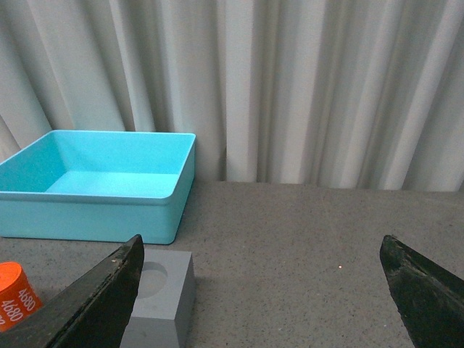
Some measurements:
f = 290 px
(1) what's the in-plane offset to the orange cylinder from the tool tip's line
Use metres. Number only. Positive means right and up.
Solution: -0.246, -0.210
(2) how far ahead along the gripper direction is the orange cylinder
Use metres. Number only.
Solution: 0.131
